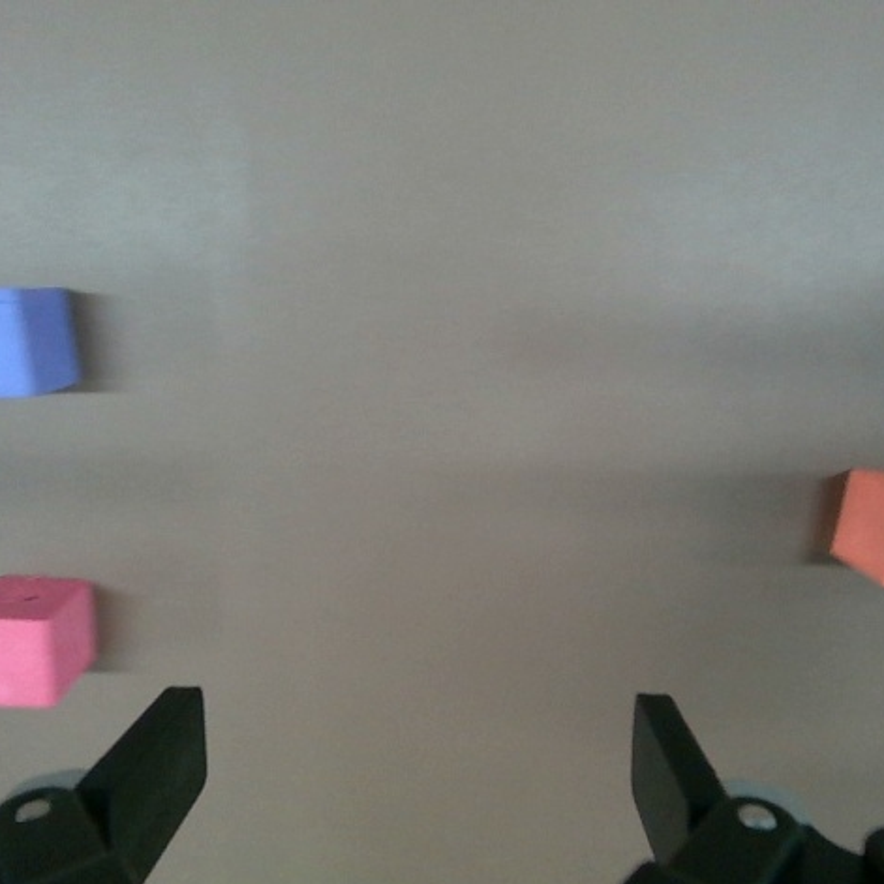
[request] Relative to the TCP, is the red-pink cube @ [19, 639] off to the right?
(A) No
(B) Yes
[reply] (A)
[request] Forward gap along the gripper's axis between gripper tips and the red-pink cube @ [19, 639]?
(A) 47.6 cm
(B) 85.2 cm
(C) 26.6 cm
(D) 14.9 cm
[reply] (C)
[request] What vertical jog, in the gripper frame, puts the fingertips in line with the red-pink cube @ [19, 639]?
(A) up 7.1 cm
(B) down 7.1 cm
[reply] (B)
